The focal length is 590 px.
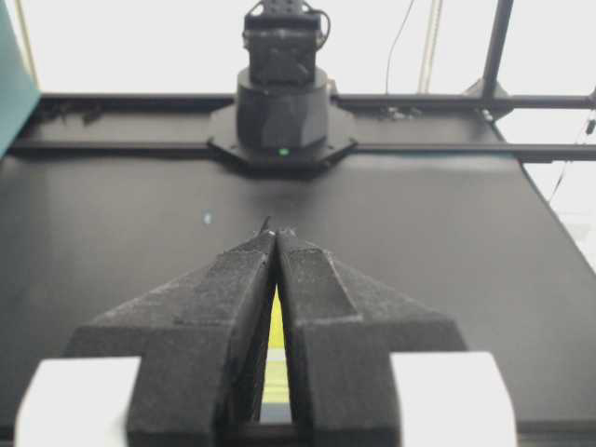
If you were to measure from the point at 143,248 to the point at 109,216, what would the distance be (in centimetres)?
8.3

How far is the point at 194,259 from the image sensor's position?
0.599 metres

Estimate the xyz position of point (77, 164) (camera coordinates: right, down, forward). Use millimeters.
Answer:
(-281, -74, 794)

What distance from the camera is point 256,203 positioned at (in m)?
0.701

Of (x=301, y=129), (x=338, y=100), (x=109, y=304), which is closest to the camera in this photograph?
(x=109, y=304)

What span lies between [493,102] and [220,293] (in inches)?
38.67

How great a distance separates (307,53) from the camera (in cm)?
69.0

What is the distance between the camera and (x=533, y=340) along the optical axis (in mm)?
497

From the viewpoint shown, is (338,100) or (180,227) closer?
(180,227)

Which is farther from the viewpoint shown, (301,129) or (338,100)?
(338,100)

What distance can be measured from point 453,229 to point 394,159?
18.7 cm

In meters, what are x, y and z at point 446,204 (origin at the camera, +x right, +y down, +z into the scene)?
(0.188, -0.018, 0.700)

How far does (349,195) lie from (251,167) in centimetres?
13.8

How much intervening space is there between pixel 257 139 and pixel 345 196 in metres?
0.144

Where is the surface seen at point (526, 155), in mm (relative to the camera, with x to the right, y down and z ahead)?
(336, -91, 829)

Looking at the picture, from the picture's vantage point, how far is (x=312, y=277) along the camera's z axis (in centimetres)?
11.0

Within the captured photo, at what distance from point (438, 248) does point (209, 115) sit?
0.489 meters

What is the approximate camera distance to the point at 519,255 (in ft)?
1.994

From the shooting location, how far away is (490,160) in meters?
0.809

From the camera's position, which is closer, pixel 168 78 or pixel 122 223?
pixel 122 223

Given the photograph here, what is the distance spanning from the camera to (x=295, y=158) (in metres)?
0.767

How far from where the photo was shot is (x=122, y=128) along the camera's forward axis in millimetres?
910

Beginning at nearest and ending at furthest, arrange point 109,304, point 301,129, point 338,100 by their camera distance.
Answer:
point 109,304 < point 301,129 < point 338,100
